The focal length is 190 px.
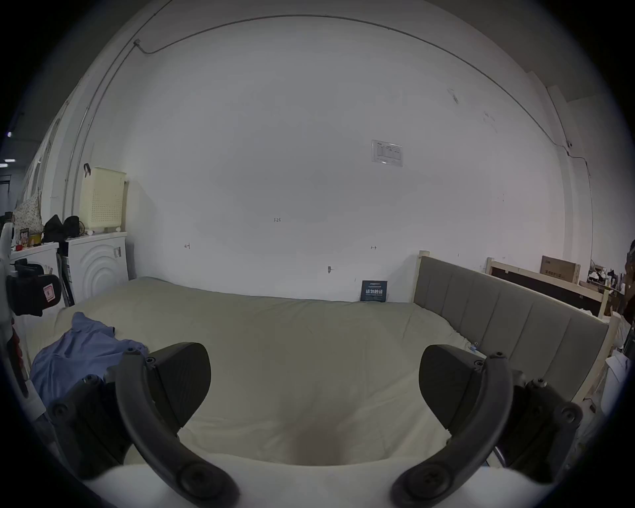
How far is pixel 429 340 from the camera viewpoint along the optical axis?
628mm

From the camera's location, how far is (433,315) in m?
0.830

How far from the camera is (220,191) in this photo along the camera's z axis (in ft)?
3.468

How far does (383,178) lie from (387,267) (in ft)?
1.896

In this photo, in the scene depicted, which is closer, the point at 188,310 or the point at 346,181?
the point at 188,310

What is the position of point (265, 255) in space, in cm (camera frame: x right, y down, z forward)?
(-32.2, 0.8, 112.6)

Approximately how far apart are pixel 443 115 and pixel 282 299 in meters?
1.854

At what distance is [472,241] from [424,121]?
3.315 feet

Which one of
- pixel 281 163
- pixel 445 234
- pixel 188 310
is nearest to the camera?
pixel 188 310

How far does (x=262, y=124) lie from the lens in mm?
1002

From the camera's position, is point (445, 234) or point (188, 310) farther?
point (445, 234)

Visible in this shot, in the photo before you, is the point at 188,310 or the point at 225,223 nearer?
the point at 188,310

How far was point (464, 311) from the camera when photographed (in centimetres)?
63.7

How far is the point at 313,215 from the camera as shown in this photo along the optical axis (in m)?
1.107

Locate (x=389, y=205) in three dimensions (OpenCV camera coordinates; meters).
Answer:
(0.454, -0.311, 1.116)

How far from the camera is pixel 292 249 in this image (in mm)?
1130

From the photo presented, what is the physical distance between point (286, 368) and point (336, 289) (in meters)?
0.719

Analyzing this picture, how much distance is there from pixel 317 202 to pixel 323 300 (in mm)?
595

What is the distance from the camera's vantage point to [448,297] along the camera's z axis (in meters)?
0.768

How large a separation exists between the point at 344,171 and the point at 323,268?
613mm

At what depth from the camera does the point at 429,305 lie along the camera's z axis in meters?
0.913

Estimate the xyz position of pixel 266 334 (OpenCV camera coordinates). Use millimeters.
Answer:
(-202, 316, 681)

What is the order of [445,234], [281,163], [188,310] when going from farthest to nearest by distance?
[445,234] > [281,163] > [188,310]
